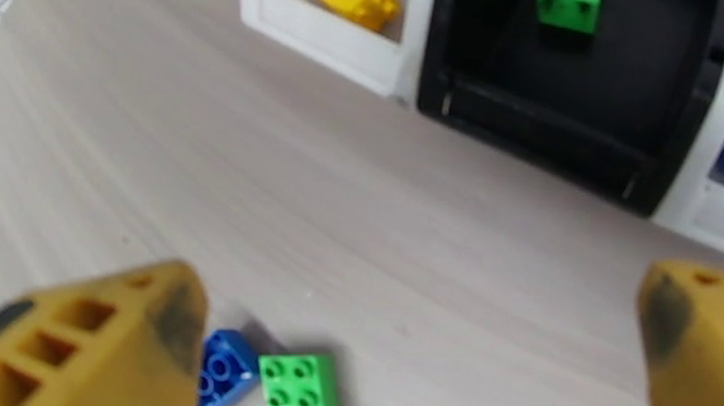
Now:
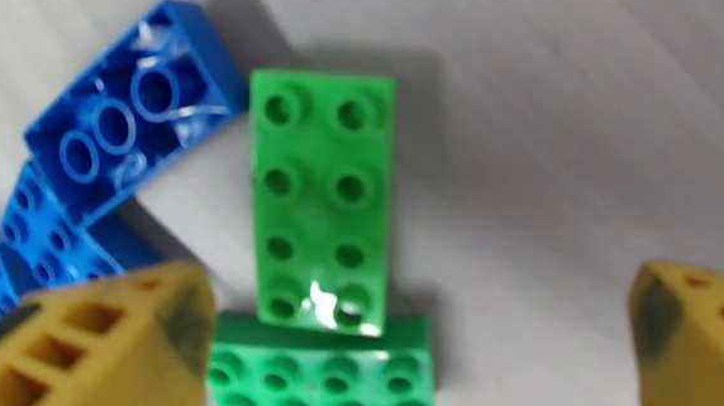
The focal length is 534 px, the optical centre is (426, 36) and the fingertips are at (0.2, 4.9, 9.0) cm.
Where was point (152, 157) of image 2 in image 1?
[221, 395]
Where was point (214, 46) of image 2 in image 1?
[246, 348]
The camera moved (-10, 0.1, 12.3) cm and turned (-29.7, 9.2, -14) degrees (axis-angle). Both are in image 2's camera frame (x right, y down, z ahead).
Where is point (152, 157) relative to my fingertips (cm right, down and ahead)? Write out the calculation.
Same point in image 1: (221, 395)
Lens distortion: too large to triangulate
Depth ≈ 11.4 cm
Right of the camera ≈ -6.7 cm
Down from the camera ≈ 2.9 cm
Offset = (right, down, depth) − fingertips = (-6.7, 2.9, 11.4) − (0.2, 4.9, 9.0) = (-6.9, -2.0, 2.4) cm
Would closing now pinch that exact spot? no
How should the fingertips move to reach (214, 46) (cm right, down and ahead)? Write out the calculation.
Same point in image 1: (246, 348)
Lens distortion: too large to triangulate
Depth ≈ 12.1 cm
Right of the camera ≈ -5.1 cm
Down from the camera ≈ 0.2 cm
Offset = (right, down, depth) − fingertips = (-5.1, 0.2, 12.1) − (0.2, 4.9, 9.0) = (-5.3, -4.7, 3.1) cm
Would closing now pinch that exact spot? no
